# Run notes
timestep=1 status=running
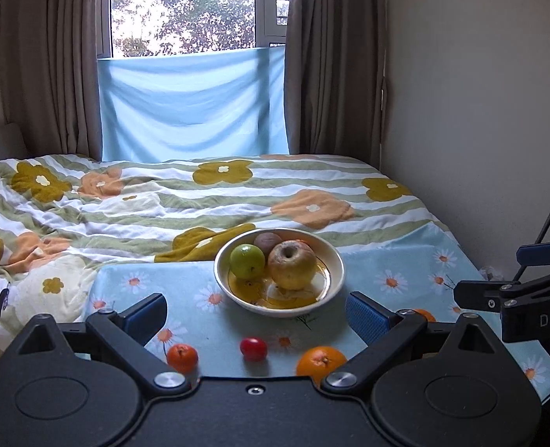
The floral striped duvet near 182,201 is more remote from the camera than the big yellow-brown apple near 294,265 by 0.655 meters.
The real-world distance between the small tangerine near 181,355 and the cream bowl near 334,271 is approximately 0.262 meters.
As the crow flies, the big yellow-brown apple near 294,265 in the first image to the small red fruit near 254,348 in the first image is 0.126 meters.
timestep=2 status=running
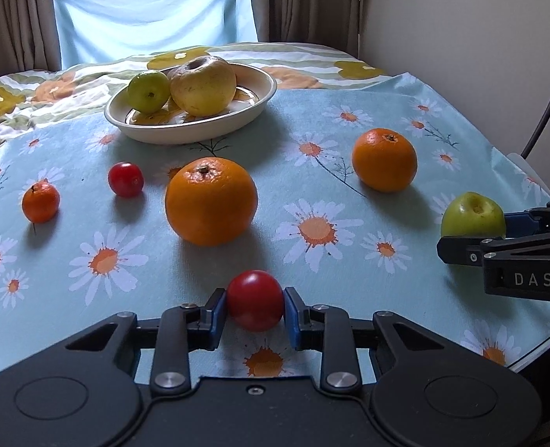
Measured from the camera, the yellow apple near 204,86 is 0.259 meters away.
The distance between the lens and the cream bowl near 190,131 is 0.243 meters.
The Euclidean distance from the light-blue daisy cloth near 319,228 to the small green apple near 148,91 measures 0.241 meters.
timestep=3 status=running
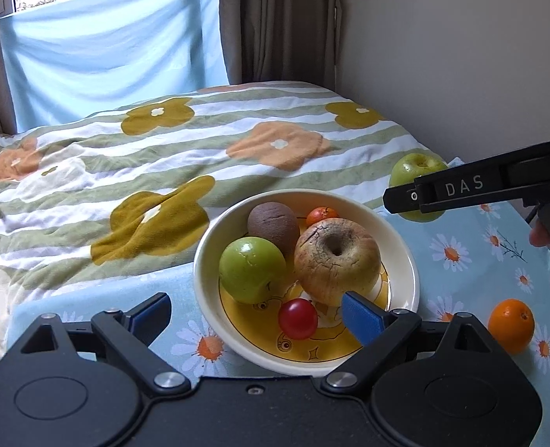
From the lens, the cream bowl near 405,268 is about 0.252 meters away.
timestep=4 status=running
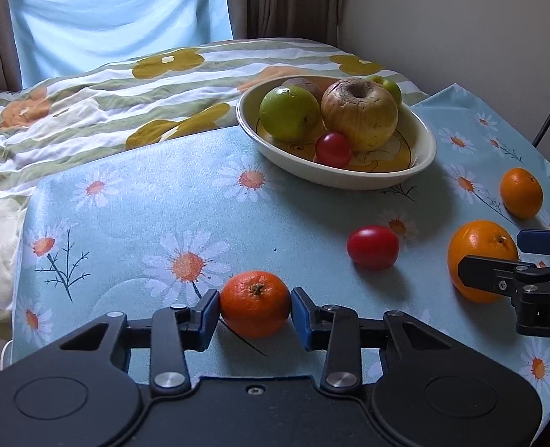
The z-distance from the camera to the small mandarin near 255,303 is 0.135 meters.
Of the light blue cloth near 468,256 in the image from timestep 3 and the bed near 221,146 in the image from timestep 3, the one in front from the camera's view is the light blue cloth.
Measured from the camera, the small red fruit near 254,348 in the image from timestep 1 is 0.322 meters away.
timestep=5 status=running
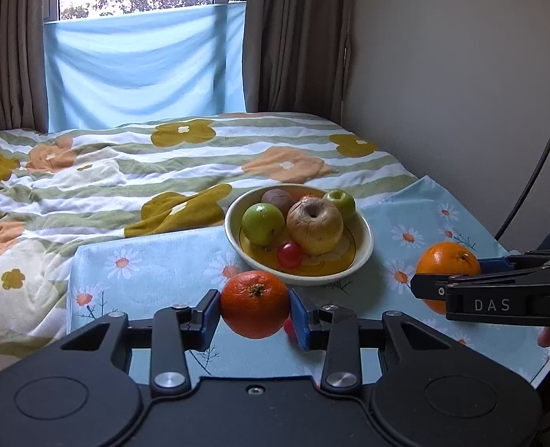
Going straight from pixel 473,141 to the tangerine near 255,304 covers 1.073 meters.
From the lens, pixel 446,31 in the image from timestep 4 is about 0.748 meters away.
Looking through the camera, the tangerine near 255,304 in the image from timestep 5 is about 0.134 meters away.
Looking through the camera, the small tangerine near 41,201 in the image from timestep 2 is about 0.187 meters away.
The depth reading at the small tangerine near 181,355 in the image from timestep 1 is 0.297 meters.
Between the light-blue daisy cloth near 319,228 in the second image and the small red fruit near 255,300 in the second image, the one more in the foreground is the small red fruit.
